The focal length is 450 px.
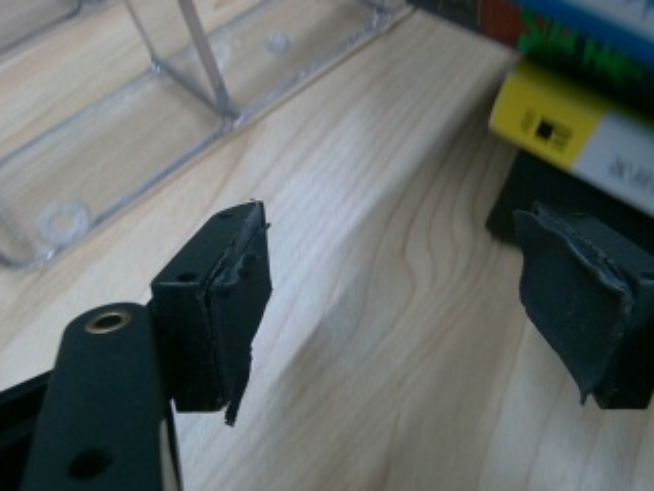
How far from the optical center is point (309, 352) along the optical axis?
0.393 feet

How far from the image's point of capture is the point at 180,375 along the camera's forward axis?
75mm

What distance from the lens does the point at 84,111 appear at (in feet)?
0.56

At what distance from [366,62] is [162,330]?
138 millimetres

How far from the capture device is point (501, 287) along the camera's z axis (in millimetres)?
123

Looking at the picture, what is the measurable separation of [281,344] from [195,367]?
0.05 meters

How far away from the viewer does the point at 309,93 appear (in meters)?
0.17

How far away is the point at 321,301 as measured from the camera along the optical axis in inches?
4.98

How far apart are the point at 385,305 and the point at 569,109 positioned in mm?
67

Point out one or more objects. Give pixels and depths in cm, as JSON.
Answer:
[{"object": "yellow-spined book", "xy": [650, 162], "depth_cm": 7.9}]

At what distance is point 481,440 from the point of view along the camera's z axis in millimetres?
105

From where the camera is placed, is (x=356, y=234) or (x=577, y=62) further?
(x=356, y=234)

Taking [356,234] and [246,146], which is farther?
[246,146]

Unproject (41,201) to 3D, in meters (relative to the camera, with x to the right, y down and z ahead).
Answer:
(-0.092, -0.014, 0.152)

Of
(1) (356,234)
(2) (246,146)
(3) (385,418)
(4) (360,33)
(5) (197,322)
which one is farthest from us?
(4) (360,33)

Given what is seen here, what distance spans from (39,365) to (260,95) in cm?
11.1

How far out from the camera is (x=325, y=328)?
123 millimetres

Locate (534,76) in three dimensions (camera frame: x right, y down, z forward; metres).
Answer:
(0.042, -0.034, 0.086)
